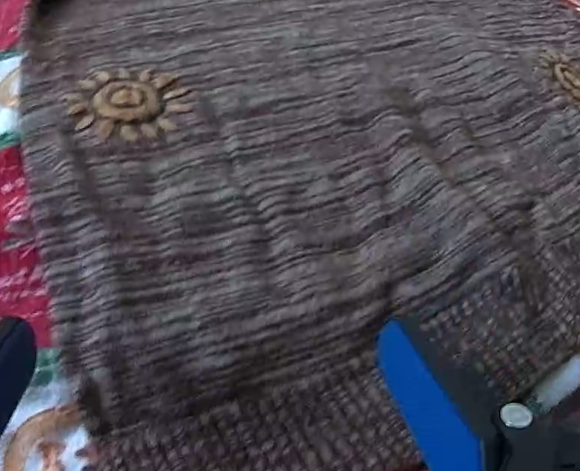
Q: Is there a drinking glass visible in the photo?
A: No, there is not.
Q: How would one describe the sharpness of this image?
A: Somewhat soft and blurry.
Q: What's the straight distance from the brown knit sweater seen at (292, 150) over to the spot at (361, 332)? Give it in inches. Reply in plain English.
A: Roughly 3 in in a straight line.
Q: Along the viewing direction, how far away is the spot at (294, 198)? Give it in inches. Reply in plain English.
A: Looks like 7 in.
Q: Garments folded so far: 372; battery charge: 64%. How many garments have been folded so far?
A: A total of 372 garments have been folded so far.
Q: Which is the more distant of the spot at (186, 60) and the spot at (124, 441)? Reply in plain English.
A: the spot at (186, 60)
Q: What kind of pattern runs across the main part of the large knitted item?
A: It has thin, uneven horizontal streaks in lighter and darker tones.
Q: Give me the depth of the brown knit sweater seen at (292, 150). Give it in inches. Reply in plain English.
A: That's 7 in.
